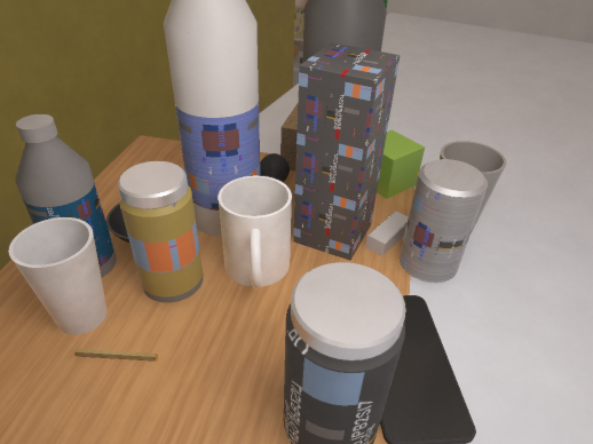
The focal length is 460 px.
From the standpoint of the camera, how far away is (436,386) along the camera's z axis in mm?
397

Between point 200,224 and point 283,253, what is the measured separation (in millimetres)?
129

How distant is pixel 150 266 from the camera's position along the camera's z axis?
1.428 ft

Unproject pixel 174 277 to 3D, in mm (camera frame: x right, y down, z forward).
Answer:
(-118, 54, 447)

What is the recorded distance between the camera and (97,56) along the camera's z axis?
2.860ft

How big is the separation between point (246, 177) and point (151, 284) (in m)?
0.15

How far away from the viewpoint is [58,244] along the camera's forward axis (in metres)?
0.43

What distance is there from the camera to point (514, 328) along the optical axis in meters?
0.46

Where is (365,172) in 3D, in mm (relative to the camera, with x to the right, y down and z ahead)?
(70, -50, 467)

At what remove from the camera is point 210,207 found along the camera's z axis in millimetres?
533

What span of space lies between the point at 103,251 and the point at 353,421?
0.32m

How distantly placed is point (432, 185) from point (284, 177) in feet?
0.80

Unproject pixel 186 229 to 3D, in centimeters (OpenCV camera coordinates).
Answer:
(-10.2, 0.7, 42.6)

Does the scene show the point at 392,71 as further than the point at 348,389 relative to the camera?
Yes

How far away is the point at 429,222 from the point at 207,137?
0.788 feet

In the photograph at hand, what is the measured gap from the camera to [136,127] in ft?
3.34

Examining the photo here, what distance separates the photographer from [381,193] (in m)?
0.64

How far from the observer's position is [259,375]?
0.41 meters
